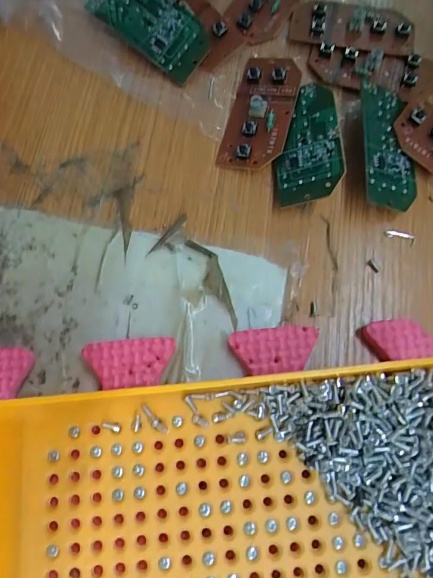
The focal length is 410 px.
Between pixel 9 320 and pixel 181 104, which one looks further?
pixel 181 104

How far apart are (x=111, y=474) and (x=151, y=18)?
0.199 metres

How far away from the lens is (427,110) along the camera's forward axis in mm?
186

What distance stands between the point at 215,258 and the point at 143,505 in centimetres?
9.5

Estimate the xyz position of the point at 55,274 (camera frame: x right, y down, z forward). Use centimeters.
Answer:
(-6.8, -0.6, 17.4)

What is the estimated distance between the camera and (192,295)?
0.561 feet

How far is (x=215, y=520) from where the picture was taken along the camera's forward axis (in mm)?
135

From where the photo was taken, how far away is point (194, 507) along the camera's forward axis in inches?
5.36

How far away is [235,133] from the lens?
188 millimetres

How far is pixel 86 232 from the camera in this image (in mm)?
178

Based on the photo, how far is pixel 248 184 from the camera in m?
0.186

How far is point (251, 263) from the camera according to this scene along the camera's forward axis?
0.579 ft

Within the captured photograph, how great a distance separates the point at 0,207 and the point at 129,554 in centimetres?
14.7

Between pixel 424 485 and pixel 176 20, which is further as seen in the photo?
pixel 176 20

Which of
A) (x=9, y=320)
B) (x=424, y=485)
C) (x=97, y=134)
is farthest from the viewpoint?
(x=97, y=134)

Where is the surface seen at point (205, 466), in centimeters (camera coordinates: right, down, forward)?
(-0.4, 6.0, 14.0)

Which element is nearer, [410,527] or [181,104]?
[410,527]

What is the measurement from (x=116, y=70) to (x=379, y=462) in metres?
0.200

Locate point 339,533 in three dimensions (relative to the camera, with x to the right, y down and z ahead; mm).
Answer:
(40, 80, 135)

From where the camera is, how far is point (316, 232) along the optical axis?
0.180 m

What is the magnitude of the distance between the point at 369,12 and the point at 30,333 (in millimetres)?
221

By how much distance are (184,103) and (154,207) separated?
55 millimetres

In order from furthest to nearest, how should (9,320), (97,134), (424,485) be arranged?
(97,134)
(9,320)
(424,485)
